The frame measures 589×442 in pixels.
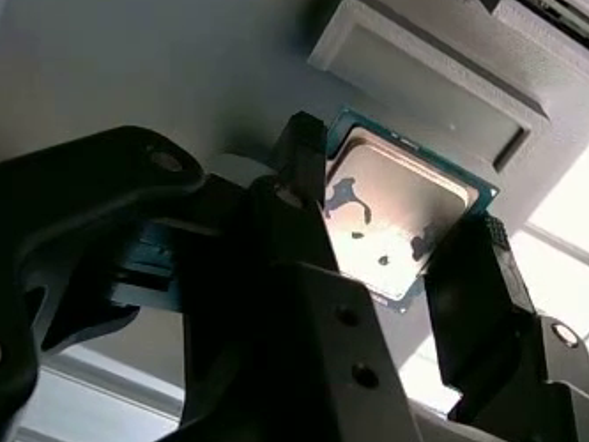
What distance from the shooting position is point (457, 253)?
0.148 metres

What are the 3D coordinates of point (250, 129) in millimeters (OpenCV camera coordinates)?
(-11, -23, 182)

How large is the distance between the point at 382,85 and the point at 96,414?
0.156 m

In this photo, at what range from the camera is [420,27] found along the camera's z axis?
16.6cm

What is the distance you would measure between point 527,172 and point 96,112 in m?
0.112

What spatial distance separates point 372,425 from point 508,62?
0.398ft

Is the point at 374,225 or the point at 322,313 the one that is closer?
the point at 322,313

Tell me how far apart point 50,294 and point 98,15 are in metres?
0.097

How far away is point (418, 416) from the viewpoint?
85mm

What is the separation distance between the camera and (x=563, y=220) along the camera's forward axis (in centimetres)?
19.8

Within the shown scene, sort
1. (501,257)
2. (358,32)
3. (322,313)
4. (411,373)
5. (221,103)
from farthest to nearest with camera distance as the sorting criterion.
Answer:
(411,373) → (221,103) → (358,32) → (501,257) → (322,313)

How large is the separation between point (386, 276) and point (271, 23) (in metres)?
0.066

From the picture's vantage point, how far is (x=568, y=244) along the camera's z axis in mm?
202

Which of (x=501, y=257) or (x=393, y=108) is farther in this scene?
(x=393, y=108)

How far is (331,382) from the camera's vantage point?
0.075 m

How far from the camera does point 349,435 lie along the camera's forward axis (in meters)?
0.069

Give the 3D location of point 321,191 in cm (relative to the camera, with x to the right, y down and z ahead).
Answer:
(0.5, -0.5, 12.4)

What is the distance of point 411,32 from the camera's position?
158 mm

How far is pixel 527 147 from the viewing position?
0.167 m

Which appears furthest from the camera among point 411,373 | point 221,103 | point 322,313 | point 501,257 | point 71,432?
point 71,432

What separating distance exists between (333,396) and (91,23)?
129 millimetres

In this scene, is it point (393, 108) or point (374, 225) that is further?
point (393, 108)

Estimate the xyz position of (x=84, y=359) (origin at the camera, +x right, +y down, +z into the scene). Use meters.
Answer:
(-0.069, 0.046, 0.233)
